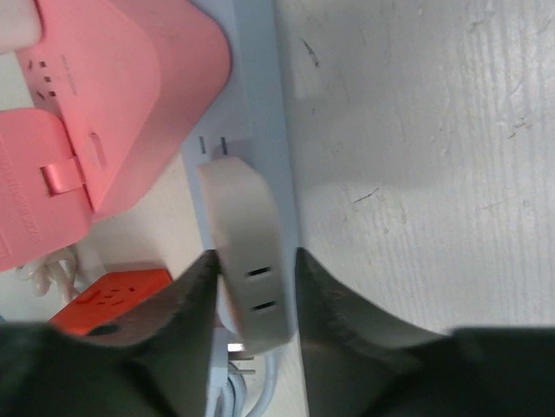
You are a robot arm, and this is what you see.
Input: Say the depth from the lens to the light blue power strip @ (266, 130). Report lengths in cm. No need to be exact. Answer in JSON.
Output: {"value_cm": 16}
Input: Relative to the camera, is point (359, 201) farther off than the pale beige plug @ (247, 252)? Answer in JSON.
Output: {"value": true}
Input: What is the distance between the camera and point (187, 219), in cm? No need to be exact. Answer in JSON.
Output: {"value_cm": 22}
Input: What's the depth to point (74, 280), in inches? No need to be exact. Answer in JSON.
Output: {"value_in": 11}
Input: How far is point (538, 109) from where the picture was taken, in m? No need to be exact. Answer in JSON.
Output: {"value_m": 0.14}
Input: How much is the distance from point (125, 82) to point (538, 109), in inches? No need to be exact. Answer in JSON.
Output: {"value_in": 6}
